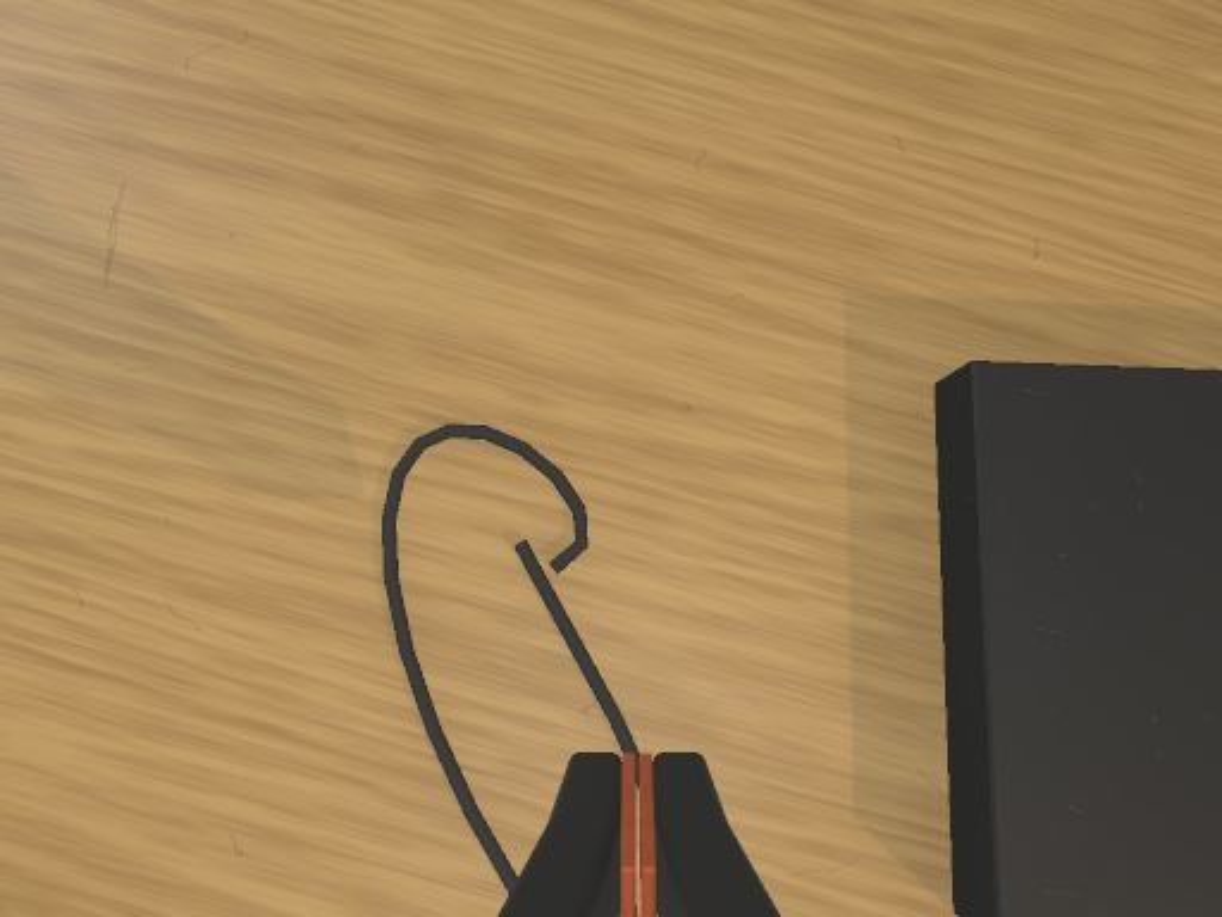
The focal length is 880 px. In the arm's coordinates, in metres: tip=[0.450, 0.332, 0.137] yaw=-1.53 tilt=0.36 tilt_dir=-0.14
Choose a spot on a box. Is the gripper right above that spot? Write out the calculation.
Box: at (1082, 638)
Where the gripper would land: (618, 741)
Error right in the image ~ 0.107 m
Error up in the image ~ 0.026 m
Image right, in the arm's axes = (cos(yaw), sin(yaw)) = (cos(-1.53), sin(-1.53)) = (0.041, -0.999)
Image up, in the arm's axes = (-sin(yaw), cos(yaw)) = (0.999, 0.041)
Move = error right * image right + error up * image up = 0.107 * (0.041, -0.999) + 0.026 * (0.999, 0.041) = (0.030, -0.106) m
Target = tip + move = (0.450, 0.332) + (0.030, -0.106) = (0.480, 0.226) m
Distance to move = sqrt(0.030**2 + (-0.106)**2) = 0.110 m
Lined up (within 0.02 m)? 0.110 >= 0.02, so no
